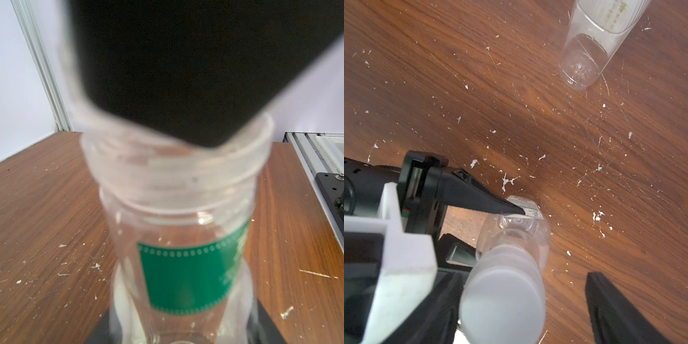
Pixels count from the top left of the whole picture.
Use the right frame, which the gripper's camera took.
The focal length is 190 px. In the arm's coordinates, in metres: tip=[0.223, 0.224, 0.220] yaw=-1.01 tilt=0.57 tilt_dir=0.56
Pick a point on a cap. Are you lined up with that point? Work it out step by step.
Cap: pixel (501, 298)
Going straight down, the gripper lands at: (517, 283)
Error right in the picture ≈ -0.008 m
Error up in the picture ≈ -0.001 m
Picture right, in the arm's axes = (cos(yaw), sin(yaw)) = (cos(-1.01), sin(-1.01)) = (0.532, -0.847)
Picture up, in the arm's axes = (-sin(yaw), cos(yaw)) = (0.847, 0.532)
Move = error right * picture right + error up * picture up = -0.008 * (0.532, -0.847) + (-0.001) * (0.847, 0.532) = (-0.005, 0.006) m
Goal = tip + move = (0.223, 0.224) + (-0.005, 0.006) = (0.218, 0.230) m
Length of the move = sqrt((-0.005)^2 + 0.006^2) = 0.008 m
Lined up (within 0.02 m)? 0.008 < 0.02, so yes
